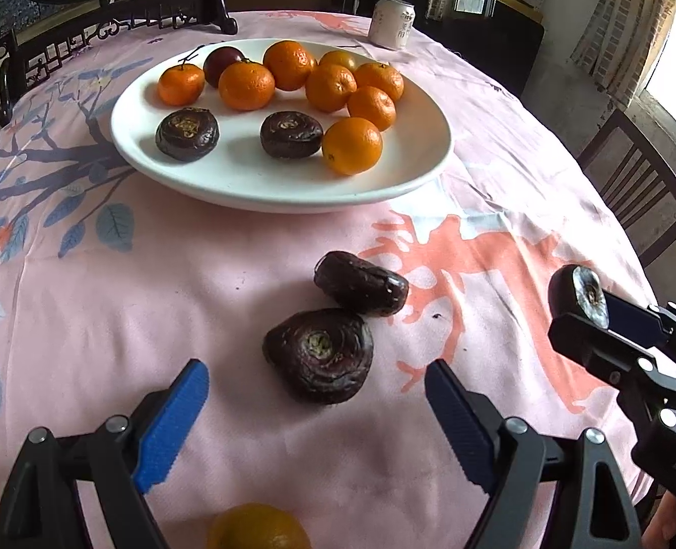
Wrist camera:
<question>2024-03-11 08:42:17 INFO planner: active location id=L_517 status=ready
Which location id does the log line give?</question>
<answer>L_517</answer>
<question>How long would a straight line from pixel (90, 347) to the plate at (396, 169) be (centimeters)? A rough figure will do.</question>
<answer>Close to 21 centimeters.</answer>
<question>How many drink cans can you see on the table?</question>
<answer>There is one can, near the far edge of the table.</answer>
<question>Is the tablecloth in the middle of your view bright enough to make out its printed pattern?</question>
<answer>Yes, the light is good enough to see the printed pattern clearly.</answer>
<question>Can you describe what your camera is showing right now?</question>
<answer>I see a table with a pink patterned cloth, a white plate of orange fruit and dark, wrinkled pieces, more dark pieces on the cloth, and black gripper jaws with blue pads in front.</answer>
